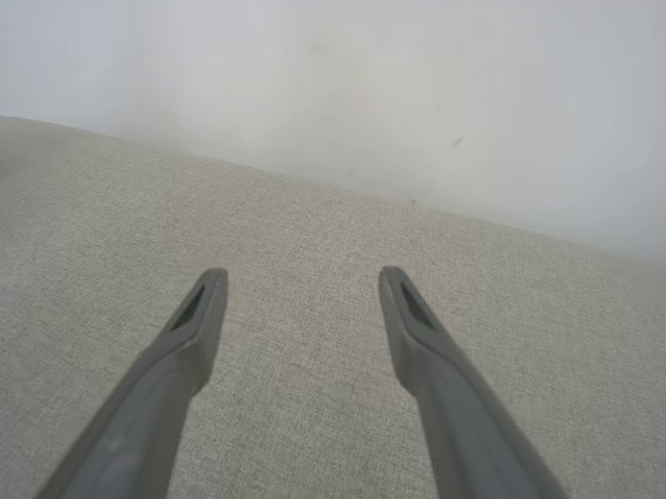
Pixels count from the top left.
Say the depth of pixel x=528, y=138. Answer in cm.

40.7 cm

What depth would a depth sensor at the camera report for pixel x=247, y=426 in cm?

17.8 cm

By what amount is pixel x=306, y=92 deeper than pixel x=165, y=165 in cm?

9.1 cm

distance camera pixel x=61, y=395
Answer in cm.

17.9 cm

